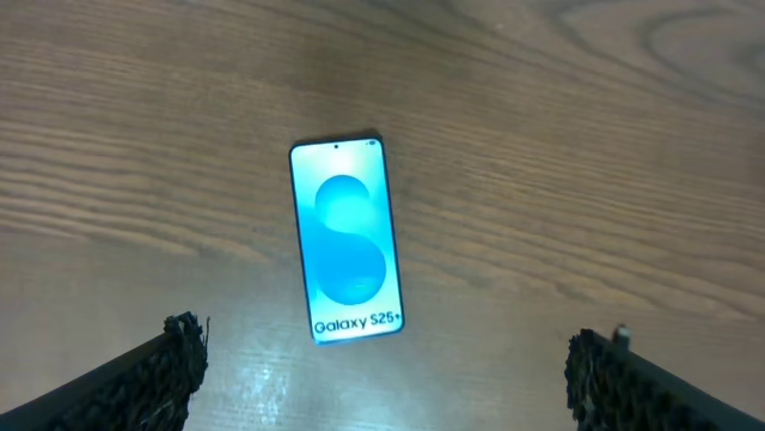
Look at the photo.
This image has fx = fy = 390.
(1) Work out how far the gripper fingertips are from the phone. Give it in cm. No need to be exact.
Solution: 22
